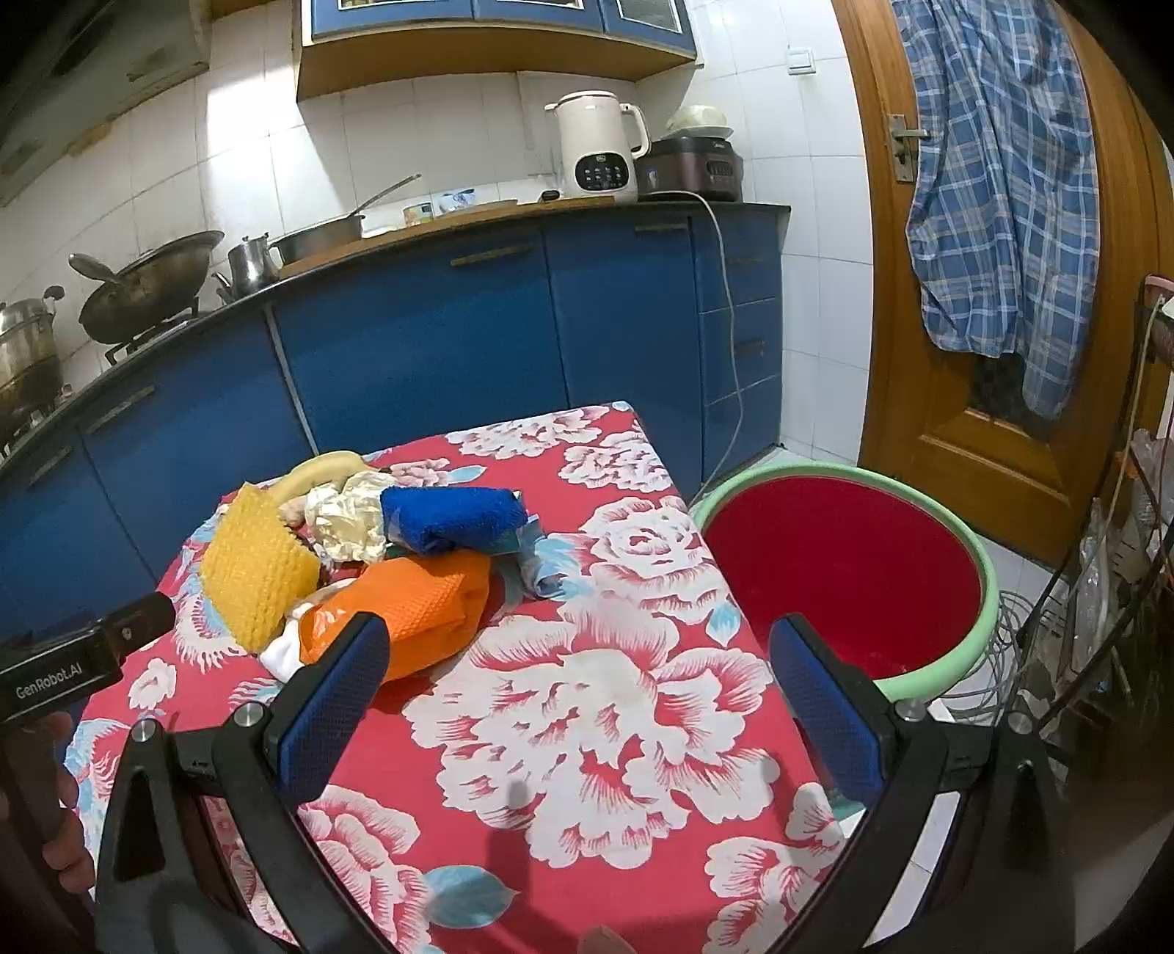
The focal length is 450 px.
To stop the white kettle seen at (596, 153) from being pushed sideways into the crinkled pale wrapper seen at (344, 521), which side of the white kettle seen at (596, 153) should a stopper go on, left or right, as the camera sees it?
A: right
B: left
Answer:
B
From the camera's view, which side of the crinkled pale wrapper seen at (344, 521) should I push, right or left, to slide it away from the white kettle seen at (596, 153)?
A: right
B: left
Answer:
A
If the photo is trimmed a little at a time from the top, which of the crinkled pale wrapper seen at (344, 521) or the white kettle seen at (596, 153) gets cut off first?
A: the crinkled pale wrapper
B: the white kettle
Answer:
B
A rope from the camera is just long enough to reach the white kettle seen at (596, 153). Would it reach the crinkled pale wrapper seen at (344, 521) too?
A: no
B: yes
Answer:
B
